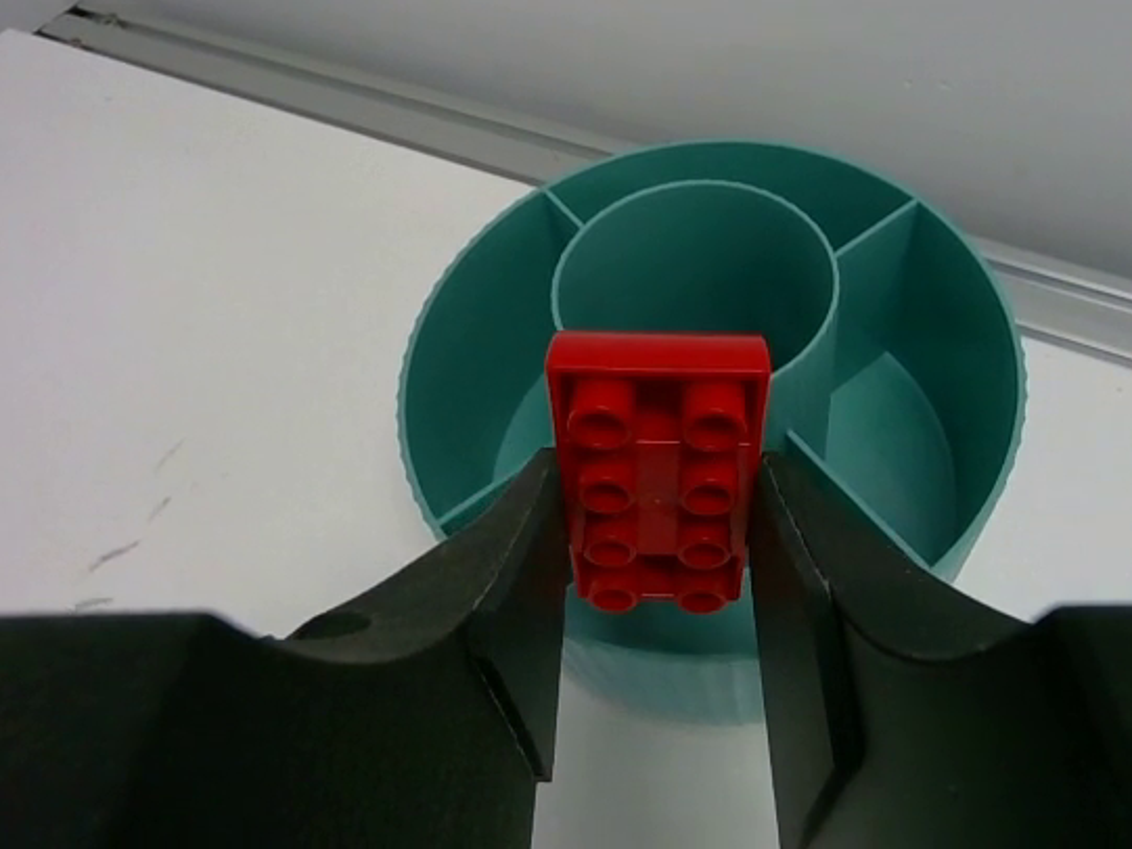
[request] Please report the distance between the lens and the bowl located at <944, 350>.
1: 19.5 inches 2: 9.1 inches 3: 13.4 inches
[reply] 2
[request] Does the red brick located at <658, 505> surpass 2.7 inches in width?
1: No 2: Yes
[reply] 1
